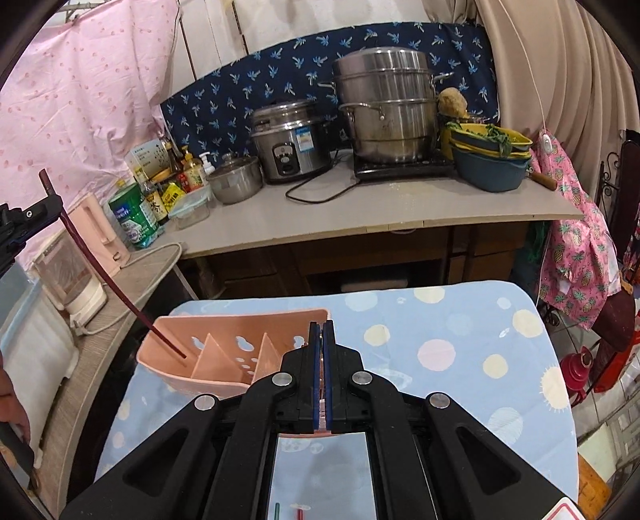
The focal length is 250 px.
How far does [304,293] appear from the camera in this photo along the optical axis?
31.50 inches

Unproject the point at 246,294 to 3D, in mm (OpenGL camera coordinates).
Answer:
(-254, -86, -803)

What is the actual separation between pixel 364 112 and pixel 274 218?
350 millimetres

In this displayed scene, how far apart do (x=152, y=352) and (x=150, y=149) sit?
1053 millimetres

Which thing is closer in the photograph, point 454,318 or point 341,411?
point 341,411

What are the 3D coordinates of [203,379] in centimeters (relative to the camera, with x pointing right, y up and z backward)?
(-11.0, -10.3, -19.6)

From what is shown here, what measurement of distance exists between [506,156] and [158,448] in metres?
0.645

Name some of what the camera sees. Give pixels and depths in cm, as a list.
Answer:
- pink caddy [224, 352]: 23.1 cm

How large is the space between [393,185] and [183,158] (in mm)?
874

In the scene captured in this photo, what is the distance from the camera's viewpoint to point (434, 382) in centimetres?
24.2

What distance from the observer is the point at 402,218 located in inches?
18.44

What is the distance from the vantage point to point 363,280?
90.3cm

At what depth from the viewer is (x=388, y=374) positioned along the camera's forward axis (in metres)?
0.267

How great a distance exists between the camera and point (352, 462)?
0.195 meters

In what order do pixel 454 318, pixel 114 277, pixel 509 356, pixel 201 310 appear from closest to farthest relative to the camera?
pixel 509 356 < pixel 454 318 < pixel 201 310 < pixel 114 277

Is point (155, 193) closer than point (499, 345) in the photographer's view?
No

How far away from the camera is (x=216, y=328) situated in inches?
8.36

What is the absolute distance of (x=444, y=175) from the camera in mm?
597
